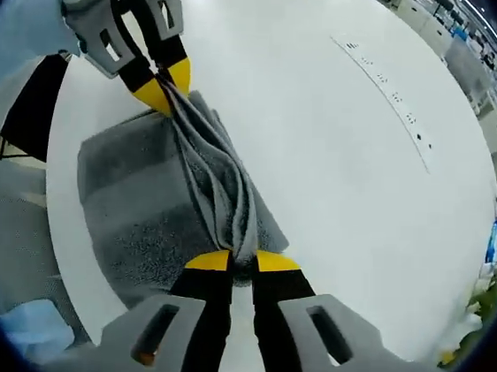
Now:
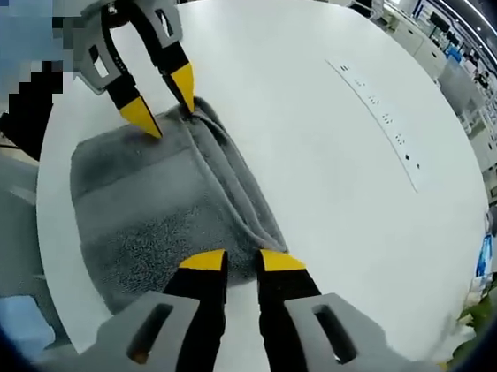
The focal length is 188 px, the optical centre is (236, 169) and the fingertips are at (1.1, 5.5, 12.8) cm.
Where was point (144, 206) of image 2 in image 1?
[150, 204]
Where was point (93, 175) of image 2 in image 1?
[99, 174]
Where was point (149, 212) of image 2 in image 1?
[156, 210]
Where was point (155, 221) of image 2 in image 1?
[161, 219]
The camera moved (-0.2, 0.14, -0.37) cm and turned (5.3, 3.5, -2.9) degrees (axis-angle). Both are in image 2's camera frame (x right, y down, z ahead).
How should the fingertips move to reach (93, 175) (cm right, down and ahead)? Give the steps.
Same point in image 1: (99, 174)
Lens distortion: too large to triangulate
Estimated depth ≈ 14.4 cm
Right of the camera ≈ -14.0 cm
Down from the camera ≈ 0.6 cm
Offset = (right, down, depth) - fingertips = (-14.0, 0.6, 14.4) - (1.1, 5.5, 12.8) = (-15.1, -4.9, 1.6) cm
Between the fingers? no
